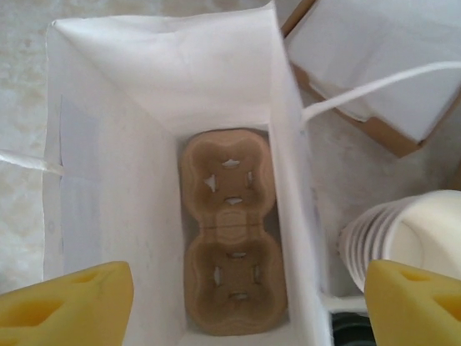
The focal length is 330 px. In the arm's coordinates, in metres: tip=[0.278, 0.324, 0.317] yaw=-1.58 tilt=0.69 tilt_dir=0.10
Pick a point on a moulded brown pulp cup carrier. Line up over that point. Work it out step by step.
Moulded brown pulp cup carrier: at (233, 233)
Where the gripper would land: (268, 244)
Offset right in the image ≈ -0.038 m
Offset up in the image ≈ 0.012 m
Image right, in the arm's axes = (cos(yaw), sin(yaw)) = (cos(-1.58), sin(-1.58)) = (-0.009, -1.000)
Image up, in the arm's axes = (-sin(yaw), cos(yaw)) = (1.000, -0.009)
Move = offset right · image right + offset up · image up = -0.038 · (-0.009, -1.000) + 0.012 · (1.000, -0.009) = (0.012, 0.038) m
New position = tip + move = (0.278, 0.324) + (0.012, 0.038) = (0.290, 0.362) m
Distance to move = √(0.012² + 0.038²) = 0.040 m
Lined up already (within 0.02 m)? 0.040 ≥ 0.02, so no
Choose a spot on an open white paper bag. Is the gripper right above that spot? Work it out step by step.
Open white paper bag: at (159, 74)
Where the gripper would land: (268, 244)
Offset right in the image ≈ -0.068 m
Offset up in the image ≈ 0.116 m
Image right, in the arm's axes = (cos(yaw), sin(yaw)) = (cos(-1.58), sin(-1.58)) = (-0.009, -1.000)
Image up, in the arm's axes = (-sin(yaw), cos(yaw)) = (1.000, -0.009)
Move = offset right · image right + offset up · image up = -0.068 · (-0.009, -1.000) + 0.116 · (1.000, -0.009) = (0.117, 0.067) m
New position = tip + move = (0.278, 0.324) + (0.117, 0.067) = (0.395, 0.391) m
Distance to move = √(0.117² + 0.067²) = 0.135 m
Lined up (within 0.02 m)? 0.135 ≥ 0.02, so no
